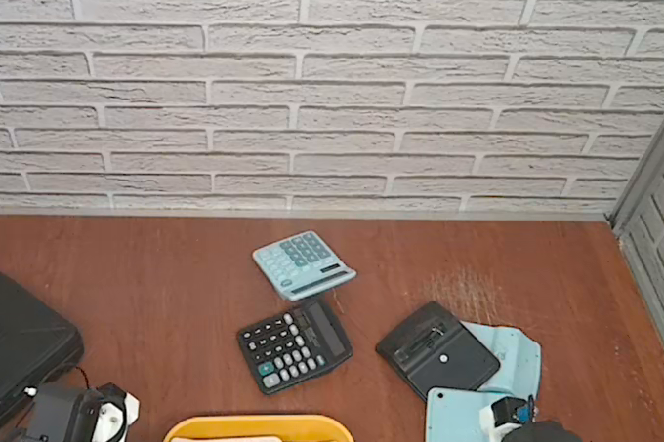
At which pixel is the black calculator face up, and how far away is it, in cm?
(292, 345), 103.6 cm
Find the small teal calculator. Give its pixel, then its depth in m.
(302, 264), 1.137 m
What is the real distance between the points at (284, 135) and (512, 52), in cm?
35.9
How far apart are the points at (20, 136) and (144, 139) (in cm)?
20.2
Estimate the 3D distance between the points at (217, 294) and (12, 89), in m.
0.444
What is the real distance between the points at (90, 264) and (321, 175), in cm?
41.8
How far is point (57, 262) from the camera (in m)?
1.167
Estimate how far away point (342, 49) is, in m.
1.026
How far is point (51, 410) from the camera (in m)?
0.655
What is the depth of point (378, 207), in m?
1.265
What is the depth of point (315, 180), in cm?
122.0
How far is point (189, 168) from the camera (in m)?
1.197
